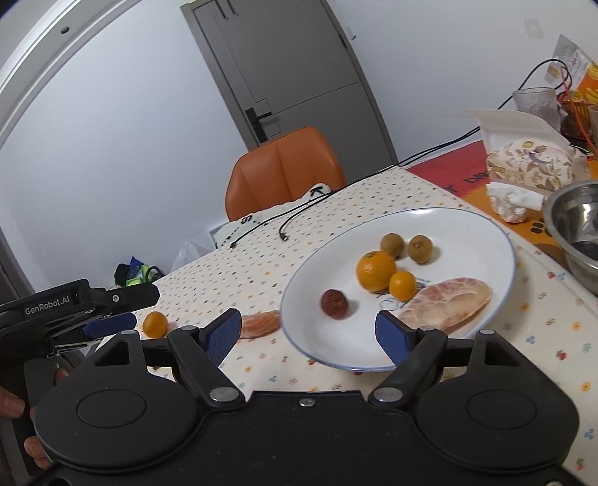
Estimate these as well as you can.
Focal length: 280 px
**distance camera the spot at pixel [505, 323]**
16.1 cm.

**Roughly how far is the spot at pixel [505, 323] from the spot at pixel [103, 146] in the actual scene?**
225.6 cm.

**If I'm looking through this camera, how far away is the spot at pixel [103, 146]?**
158.0 cm.

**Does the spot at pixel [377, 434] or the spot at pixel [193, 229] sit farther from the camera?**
The spot at pixel [193, 229].

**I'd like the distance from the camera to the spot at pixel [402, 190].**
46.5 cm.

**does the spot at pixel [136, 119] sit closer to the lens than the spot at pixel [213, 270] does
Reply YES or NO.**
NO.

